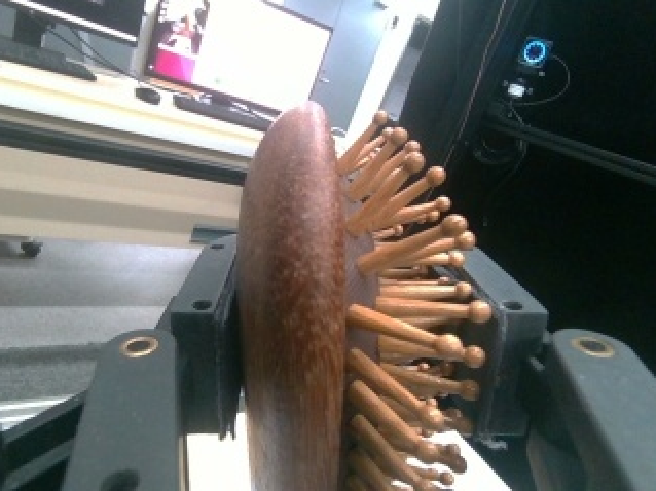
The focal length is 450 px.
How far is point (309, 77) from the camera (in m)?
1.700
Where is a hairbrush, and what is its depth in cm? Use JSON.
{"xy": [299, 305], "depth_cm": 6.9}
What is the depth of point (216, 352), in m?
0.079
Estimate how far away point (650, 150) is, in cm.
102.6
